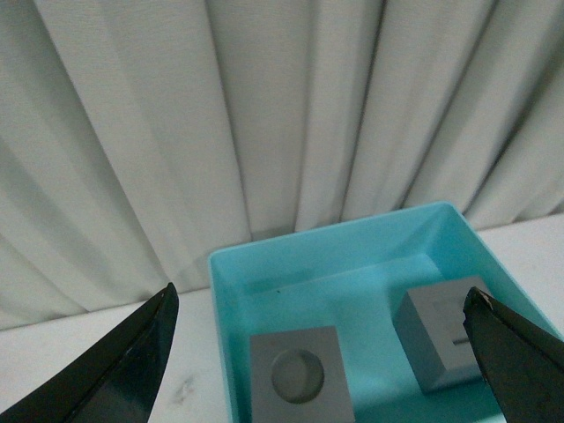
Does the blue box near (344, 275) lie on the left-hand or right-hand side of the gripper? The answer is right.
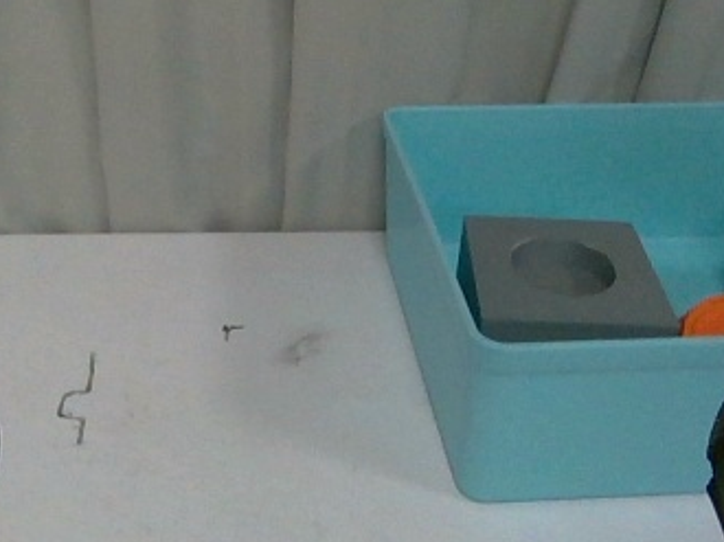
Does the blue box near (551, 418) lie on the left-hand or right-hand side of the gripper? The answer is right.
